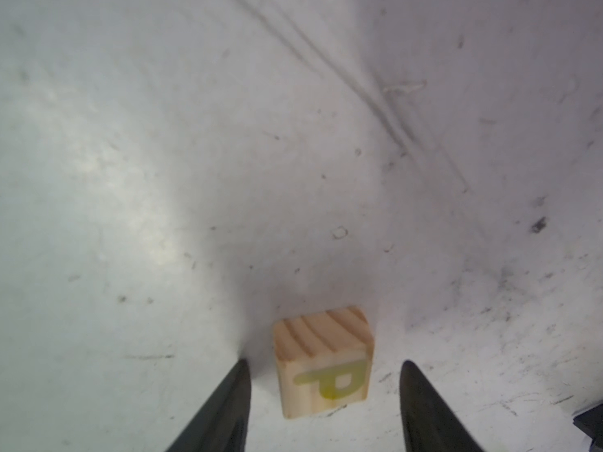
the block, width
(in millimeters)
Around 28 millimetres across.
